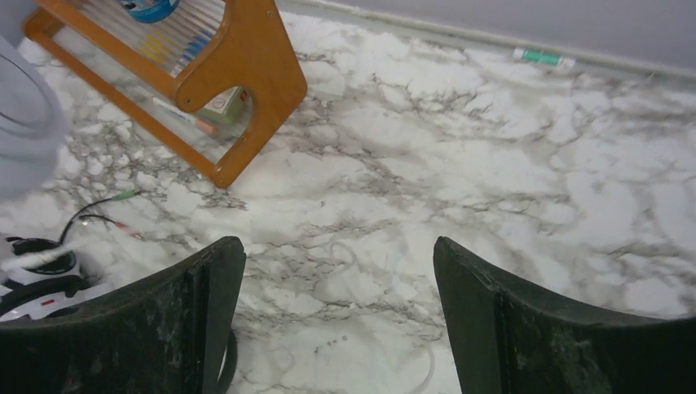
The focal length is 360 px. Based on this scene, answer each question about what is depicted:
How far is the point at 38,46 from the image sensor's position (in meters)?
0.631

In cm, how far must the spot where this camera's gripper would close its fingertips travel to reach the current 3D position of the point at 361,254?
29.5

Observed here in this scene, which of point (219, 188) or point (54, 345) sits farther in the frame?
point (219, 188)

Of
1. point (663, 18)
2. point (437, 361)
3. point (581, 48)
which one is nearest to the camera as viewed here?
point (437, 361)

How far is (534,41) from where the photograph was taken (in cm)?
50.1

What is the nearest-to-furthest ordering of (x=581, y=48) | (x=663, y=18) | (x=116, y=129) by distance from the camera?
(x=663, y=18), (x=581, y=48), (x=116, y=129)

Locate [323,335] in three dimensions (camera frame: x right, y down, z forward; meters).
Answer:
(-0.031, 0.159, 0.416)

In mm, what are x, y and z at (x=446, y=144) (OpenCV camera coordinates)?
(128, -71, 469)

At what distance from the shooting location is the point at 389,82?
51.1 cm

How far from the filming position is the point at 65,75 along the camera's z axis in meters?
0.600

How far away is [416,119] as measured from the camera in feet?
1.597

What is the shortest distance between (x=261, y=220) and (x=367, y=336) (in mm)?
199

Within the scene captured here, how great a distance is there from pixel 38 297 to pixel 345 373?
0.347 meters

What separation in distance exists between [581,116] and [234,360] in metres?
0.524

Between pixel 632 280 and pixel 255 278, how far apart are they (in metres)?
0.436

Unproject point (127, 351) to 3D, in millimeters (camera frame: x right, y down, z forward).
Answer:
(-46, 31, 73)

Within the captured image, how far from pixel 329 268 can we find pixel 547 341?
15.18 inches

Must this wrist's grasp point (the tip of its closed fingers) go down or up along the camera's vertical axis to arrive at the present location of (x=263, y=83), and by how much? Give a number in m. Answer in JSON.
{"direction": "up", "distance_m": 0.159}

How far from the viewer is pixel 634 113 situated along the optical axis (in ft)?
1.474

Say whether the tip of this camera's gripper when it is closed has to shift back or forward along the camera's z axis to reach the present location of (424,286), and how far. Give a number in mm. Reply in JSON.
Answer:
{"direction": "forward", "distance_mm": 269}

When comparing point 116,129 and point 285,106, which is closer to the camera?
point 285,106

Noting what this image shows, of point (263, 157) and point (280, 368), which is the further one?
point (263, 157)

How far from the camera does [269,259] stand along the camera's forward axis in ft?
1.484

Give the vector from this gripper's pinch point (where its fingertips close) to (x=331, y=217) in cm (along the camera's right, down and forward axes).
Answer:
(-1.8, 0.5, 31.0)

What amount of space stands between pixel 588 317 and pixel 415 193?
39.1cm

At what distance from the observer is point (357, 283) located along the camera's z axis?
42.9 centimetres

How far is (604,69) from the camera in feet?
1.555
